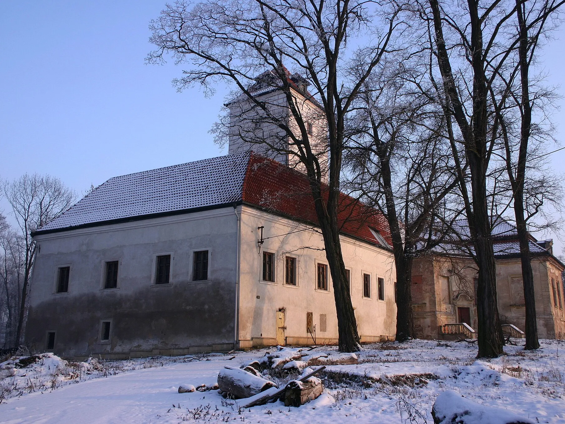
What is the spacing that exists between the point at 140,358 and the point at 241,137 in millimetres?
10083

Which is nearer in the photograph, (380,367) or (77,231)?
(380,367)

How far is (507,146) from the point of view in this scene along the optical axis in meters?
17.4

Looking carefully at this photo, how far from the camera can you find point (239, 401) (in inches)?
350

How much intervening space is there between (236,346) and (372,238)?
14725 mm

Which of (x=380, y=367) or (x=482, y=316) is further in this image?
(x=482, y=316)

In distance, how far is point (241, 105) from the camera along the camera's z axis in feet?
83.3

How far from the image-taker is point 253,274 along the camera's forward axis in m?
22.0

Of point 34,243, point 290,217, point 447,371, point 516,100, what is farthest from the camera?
point 34,243

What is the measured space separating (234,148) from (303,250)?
1033 cm

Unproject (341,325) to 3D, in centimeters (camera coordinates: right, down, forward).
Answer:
(214, 417, 1820)

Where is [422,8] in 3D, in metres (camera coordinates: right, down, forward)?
(4.58, -6.67, 16.32)

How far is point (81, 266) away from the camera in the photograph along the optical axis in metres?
25.9

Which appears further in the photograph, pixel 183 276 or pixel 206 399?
pixel 183 276

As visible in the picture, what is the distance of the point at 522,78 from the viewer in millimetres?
17323

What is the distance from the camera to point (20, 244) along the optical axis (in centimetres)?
5006

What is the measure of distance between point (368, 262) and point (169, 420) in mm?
24110

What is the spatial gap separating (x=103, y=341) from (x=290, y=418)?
18463mm

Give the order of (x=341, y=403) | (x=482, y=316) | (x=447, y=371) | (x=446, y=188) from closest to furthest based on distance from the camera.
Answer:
1. (x=341, y=403)
2. (x=447, y=371)
3. (x=482, y=316)
4. (x=446, y=188)

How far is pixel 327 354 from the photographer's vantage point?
14309mm

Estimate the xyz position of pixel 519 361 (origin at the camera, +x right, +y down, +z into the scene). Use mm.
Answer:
(6277, 3960, 13172)

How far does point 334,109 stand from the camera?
67.3 feet

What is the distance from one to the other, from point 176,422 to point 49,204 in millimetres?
38183
